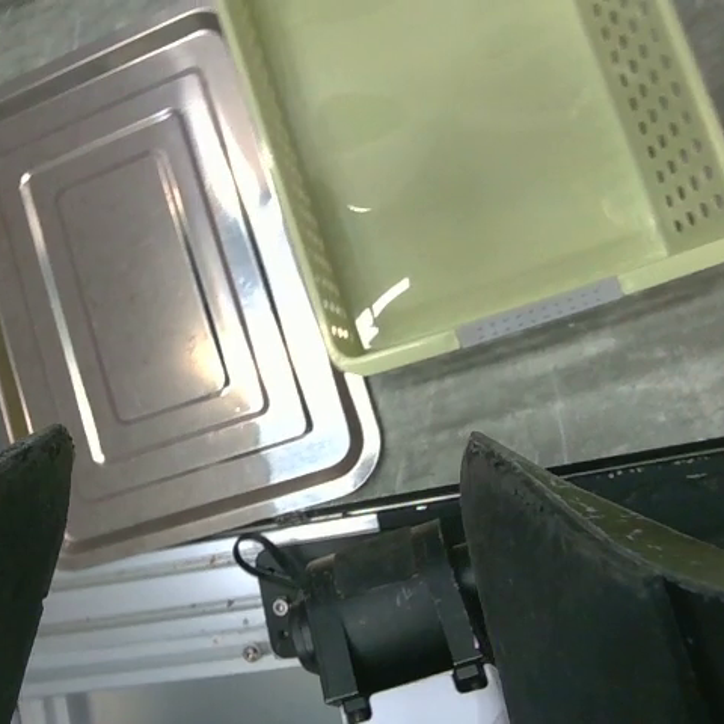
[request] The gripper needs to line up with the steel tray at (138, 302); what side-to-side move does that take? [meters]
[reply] 0.103 left
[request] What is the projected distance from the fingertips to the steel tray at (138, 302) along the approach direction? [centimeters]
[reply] 23.7
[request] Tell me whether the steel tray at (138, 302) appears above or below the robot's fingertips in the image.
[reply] above
